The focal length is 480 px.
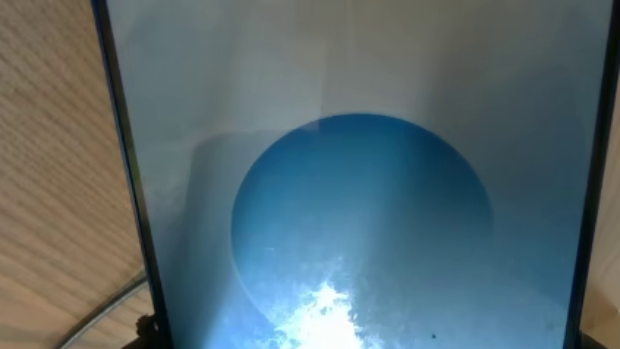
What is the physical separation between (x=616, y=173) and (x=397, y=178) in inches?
17.67

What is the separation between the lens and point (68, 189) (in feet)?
0.693

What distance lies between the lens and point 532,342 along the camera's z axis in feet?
0.260

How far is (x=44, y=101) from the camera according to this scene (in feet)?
0.598

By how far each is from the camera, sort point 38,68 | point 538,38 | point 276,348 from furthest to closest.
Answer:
point 38,68, point 276,348, point 538,38

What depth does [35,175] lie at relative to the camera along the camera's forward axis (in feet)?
0.660

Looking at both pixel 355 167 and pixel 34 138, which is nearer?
pixel 355 167

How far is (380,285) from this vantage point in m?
0.080

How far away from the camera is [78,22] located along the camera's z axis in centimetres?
16.8

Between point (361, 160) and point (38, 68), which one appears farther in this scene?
point (38, 68)

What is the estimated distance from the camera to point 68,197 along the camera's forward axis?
0.700 ft

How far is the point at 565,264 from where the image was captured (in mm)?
74

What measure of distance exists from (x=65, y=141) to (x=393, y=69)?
16.5 cm

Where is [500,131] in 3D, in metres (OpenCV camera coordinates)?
(0.029, -0.007, 0.069)

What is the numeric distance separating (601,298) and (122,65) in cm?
90.3

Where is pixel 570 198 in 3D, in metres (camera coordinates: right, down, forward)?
(0.041, 0.004, 0.070)

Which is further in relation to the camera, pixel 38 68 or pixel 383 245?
pixel 38 68

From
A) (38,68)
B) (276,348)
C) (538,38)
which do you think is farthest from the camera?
(38,68)

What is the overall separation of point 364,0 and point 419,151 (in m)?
0.023

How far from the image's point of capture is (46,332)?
0.265m

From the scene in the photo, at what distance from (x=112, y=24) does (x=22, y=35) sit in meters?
0.112

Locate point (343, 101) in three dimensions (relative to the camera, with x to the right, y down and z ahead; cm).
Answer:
(0.5, -1.1, 7.1)

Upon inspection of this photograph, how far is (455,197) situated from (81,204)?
0.619ft
